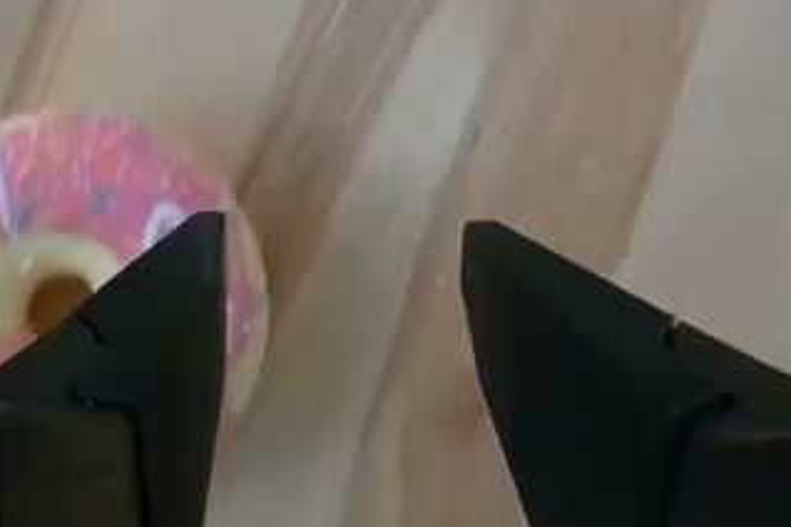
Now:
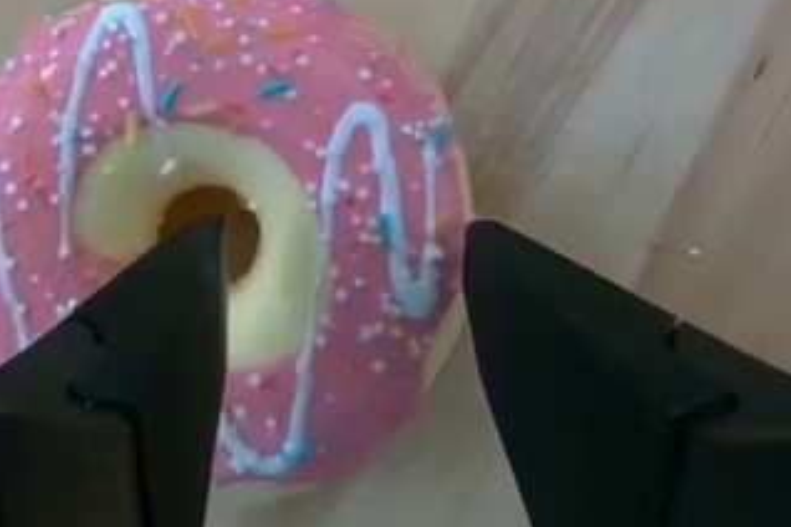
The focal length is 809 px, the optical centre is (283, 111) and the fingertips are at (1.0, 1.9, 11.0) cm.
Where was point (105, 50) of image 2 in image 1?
out of view
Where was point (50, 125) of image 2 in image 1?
out of view
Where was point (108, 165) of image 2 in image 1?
out of view
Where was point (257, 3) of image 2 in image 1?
[83, 136]
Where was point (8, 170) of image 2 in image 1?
out of view
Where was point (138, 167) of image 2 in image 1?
[3, 270]
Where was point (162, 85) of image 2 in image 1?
[16, 207]
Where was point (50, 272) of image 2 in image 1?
out of view
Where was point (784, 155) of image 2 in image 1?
[497, 202]
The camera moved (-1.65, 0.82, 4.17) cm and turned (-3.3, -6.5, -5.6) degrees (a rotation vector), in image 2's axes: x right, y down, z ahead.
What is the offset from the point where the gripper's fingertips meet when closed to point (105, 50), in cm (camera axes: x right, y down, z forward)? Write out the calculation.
Match in image 1: out of view, so can't triangulate
Depth ≈ 11.1 cm
Right of the camera = (x - centre x) · depth / focal length = (105 - 283) · 11.1 / 809 = -2.4 cm
Down from the camera = (y - centre y) · depth / focal length = (50 - 111) · 11.1 / 809 = -0.8 cm
From the fingertips = (right, down, depth) - fingertips = (-2.4, -0.8, 11.1) - (1.0, 1.9, 11.0) = (-3.4, -2.7, 0.1) cm
Would the fingertips close on that exact spot? no
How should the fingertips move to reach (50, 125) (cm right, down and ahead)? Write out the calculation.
Match in image 1: out of view, so can't triangulate
Depth ≈ 11.1 cm
Right of the camera = (x - centre x) · depth / focal length = (50 - 283) · 11.1 / 809 = -3.2 cm
Down from the camera = (y - centre y) · depth / focal length = (125 - 111) · 11.1 / 809 = 0.2 cm
From the fingertips = (right, down, depth) - fingertips = (-3.2, 0.2, 11.1) - (1.0, 1.9, 11.0) = (-4.2, -1.7, 0.1) cm
Would the fingertips close on that exact spot? maybe
